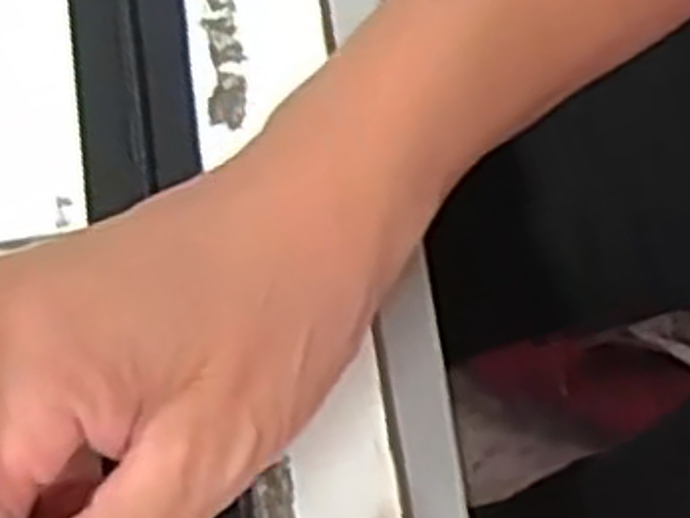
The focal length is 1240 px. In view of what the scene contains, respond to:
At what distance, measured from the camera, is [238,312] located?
0.818ft

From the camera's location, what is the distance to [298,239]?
0.845ft

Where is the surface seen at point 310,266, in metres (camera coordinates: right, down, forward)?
(-0.007, 0.002, 0.256)

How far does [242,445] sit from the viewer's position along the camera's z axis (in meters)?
0.25

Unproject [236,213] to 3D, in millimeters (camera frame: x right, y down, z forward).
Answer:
(-22, -9, 261)

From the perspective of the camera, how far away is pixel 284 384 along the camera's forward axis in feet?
0.83

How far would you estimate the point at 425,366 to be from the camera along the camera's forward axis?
0.31m

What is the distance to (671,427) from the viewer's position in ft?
1.43

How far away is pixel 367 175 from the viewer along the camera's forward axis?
0.873 ft

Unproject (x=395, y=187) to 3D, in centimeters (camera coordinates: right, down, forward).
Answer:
(1.1, -1.5, 26.6)

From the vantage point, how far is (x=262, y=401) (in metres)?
0.25

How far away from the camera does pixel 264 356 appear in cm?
25.0
